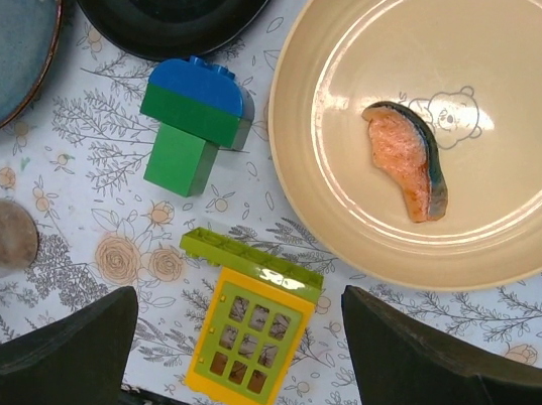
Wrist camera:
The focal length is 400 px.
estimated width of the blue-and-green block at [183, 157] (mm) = 40
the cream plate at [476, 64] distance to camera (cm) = 22
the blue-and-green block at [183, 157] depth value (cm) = 25
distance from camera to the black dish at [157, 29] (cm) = 25
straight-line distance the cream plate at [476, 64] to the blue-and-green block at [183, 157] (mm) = 179
